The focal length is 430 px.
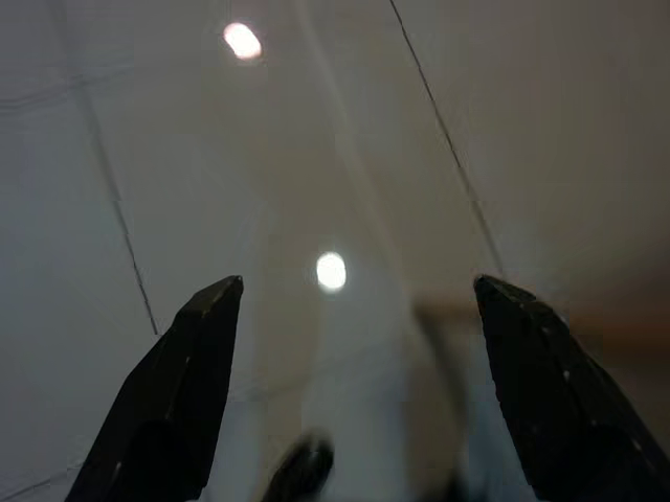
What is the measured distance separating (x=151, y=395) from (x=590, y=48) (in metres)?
1.082

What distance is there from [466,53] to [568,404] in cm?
91.5

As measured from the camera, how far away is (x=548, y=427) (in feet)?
0.248

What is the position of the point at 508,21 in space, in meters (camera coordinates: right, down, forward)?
(0.351, -0.473, 0.877)

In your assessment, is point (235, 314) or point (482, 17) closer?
point (235, 314)

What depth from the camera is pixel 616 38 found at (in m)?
0.893

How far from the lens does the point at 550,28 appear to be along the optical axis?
34.68 inches

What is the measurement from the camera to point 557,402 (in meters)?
0.073

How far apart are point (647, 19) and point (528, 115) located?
1.198 feet

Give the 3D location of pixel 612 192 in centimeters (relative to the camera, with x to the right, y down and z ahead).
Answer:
(54.4, -11.3, 84.1)

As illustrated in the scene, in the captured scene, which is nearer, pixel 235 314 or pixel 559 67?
pixel 235 314

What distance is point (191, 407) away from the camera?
0.074 m

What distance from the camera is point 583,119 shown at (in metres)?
0.856

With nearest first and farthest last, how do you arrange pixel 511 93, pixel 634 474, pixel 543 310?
pixel 634 474 < pixel 543 310 < pixel 511 93

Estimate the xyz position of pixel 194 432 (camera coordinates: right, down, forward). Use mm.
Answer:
(-26, 32, 75)

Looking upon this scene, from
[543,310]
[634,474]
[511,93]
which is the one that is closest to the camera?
[634,474]

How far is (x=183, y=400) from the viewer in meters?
0.071

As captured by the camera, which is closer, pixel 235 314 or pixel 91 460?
pixel 91 460

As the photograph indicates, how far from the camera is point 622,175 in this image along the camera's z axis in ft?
2.781

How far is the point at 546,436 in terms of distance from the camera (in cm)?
7.6

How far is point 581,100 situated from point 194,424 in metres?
0.999

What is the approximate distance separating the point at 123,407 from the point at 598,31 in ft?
3.669

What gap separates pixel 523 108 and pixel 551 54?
0.139 metres
